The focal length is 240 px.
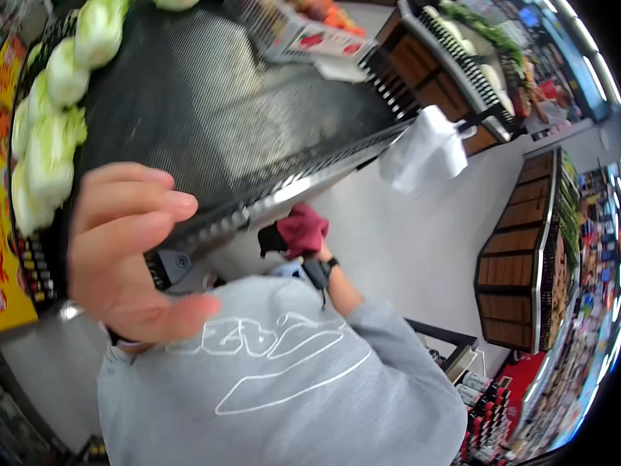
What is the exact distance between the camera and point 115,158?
0.38 m

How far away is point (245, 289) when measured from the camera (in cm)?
36.9

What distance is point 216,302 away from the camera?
0.32 m

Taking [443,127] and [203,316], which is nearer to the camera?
[203,316]

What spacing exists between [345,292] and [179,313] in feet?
1.03

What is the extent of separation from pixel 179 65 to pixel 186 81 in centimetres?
5.5

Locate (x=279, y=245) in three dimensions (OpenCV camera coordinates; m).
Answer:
(-0.074, 0.029, 0.570)

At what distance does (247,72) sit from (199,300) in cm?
54.0

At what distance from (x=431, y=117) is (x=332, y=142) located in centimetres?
30.5

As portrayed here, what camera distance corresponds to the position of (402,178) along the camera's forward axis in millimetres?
688

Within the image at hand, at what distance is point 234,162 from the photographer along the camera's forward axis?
538 mm

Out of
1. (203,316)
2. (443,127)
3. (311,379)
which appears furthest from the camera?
(443,127)

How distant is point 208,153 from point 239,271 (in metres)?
0.91

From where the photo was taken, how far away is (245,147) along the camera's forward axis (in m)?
0.54

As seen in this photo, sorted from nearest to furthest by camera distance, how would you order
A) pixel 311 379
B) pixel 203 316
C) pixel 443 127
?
pixel 311 379
pixel 203 316
pixel 443 127

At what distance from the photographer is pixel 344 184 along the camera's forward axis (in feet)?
4.78

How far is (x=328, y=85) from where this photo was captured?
607 millimetres

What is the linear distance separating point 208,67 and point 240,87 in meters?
0.10

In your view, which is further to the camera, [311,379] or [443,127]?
[443,127]

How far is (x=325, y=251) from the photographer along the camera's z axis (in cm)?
52.8

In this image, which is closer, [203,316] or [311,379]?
[311,379]

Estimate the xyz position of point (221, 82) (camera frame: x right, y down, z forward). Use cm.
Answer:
(-20.8, -37.0, 47.1)

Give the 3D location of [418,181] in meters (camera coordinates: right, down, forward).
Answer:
(0.342, -0.154, 0.678)
